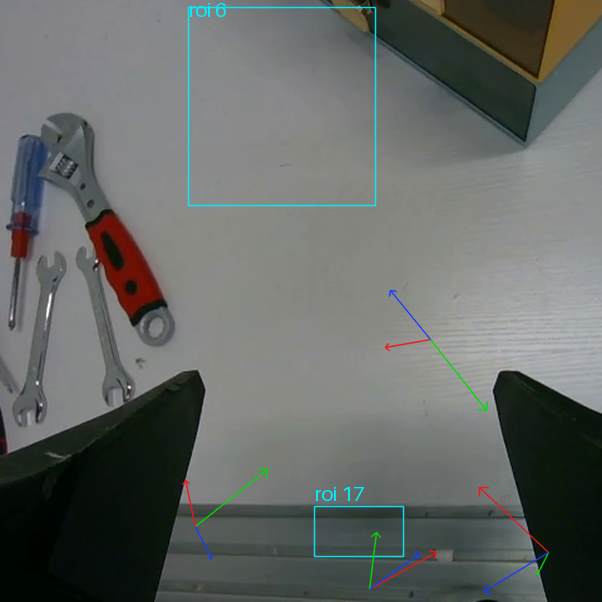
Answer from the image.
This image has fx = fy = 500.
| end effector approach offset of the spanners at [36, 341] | 190mm |
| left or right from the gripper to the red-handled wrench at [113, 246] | Left |
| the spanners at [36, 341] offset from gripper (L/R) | Left by 282mm |
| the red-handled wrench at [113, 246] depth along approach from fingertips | 237mm |
